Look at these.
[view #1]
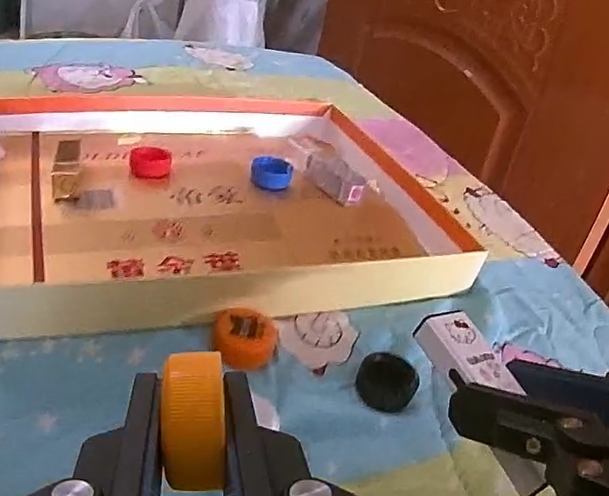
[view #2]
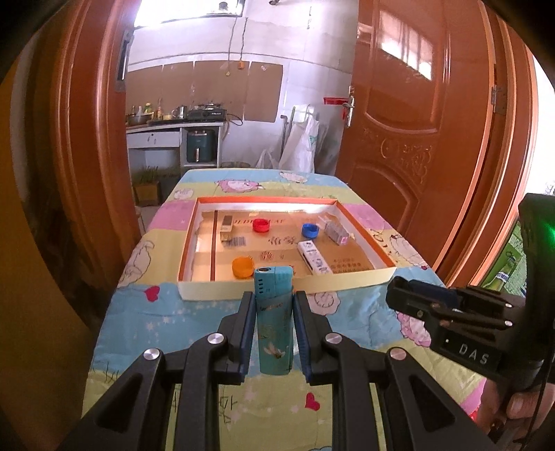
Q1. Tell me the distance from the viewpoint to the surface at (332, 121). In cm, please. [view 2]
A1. 174.4

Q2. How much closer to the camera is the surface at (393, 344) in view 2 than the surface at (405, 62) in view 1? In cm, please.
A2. 79.1

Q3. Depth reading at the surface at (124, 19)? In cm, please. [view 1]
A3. 198.7

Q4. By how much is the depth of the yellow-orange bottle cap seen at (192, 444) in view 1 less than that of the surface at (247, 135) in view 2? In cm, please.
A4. 187.4

